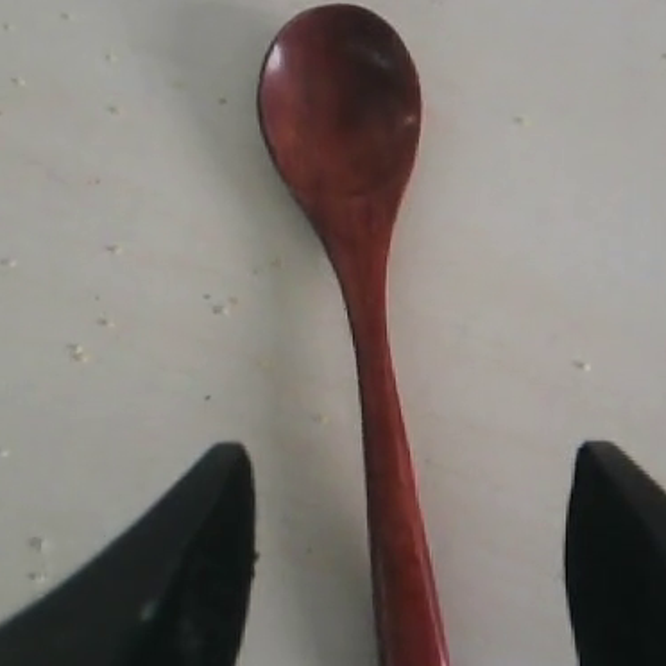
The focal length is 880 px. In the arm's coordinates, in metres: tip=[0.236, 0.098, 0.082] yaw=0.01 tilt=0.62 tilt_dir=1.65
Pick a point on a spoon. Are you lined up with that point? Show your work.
Spoon: at (339, 88)
Spot straight below the gripper: (421, 503)
Gap right in the picture ~ -0.022 m
Gap up in the picture ~ 0.098 m
Picture right, in the arm's axes = (cos(yaw), sin(yaw)) = (cos(0.01), sin(0.01)) = (1.000, 0.010)
Picture up, in the arm's axes = (-sin(yaw), cos(yaw)) = (-0.010, 1.000)
Move = gap right * picture right + gap up * picture up = -0.022 * (1.000, 0.010) + 0.098 * (-0.010, 1.000) = (-0.023, 0.098) m
New position = tip + move = (0.236, 0.098) + (-0.023, 0.098) = (0.213, 0.196) m
Length of the move = sqrt((-0.023)**2 + 0.098**2) = 0.101 m
Lined up (within 0.02 m)? 0.101 >= 0.02, so no
